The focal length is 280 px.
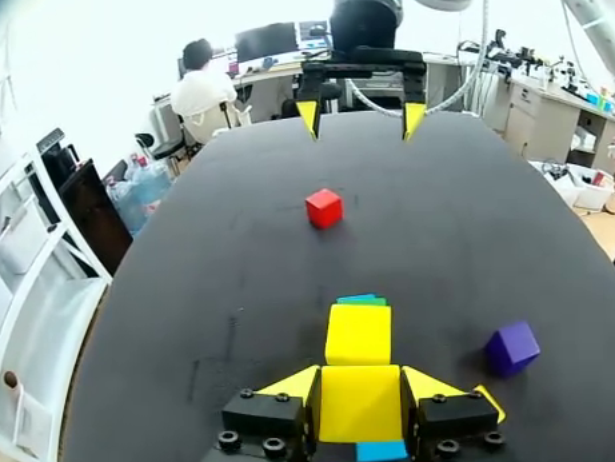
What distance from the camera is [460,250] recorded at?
0.267 metres

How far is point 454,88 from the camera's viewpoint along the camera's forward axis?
2.270 metres

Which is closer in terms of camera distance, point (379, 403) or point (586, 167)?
point (379, 403)

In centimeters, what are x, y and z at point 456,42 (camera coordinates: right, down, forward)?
(135.2, -197.7, 206.6)

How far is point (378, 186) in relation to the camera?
0.381 m

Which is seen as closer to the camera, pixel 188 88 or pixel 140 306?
pixel 140 306

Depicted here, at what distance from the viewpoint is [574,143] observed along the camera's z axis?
4.232 feet

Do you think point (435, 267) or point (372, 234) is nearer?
point (435, 267)

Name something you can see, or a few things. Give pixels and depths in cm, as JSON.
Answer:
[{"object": "stacked yellow cube", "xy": [359, 333], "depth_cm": 12.4}, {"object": "blue cube", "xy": [383, 450], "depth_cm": 12.1}]

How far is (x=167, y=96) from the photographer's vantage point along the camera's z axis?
2.310 m

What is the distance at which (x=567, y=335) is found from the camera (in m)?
0.161

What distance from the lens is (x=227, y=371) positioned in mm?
209

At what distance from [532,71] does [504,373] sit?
2326mm

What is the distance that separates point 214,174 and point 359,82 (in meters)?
2.483

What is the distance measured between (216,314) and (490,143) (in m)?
0.565

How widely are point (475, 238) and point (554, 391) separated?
0.625 feet

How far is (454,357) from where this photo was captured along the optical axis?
0.183 m

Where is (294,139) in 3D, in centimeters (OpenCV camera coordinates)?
(-3.2, -18.8, 56.1)
